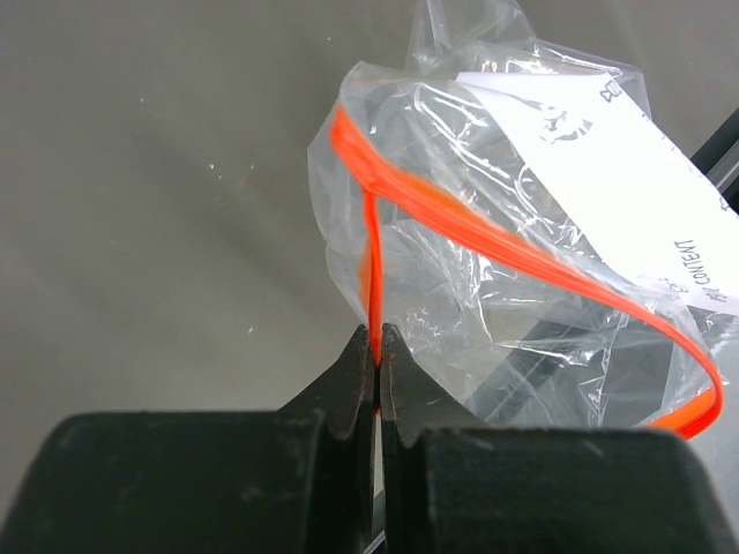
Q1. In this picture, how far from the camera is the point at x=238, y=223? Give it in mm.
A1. ~247 mm.

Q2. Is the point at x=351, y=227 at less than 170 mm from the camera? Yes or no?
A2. No.

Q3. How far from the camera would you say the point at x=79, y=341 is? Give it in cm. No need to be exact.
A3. ~22 cm.

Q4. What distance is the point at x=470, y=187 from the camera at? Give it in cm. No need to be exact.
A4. ~24 cm.

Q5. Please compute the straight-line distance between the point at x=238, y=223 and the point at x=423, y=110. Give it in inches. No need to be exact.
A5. ~5 in.

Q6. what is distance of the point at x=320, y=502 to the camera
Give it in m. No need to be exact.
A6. ~0.04 m.

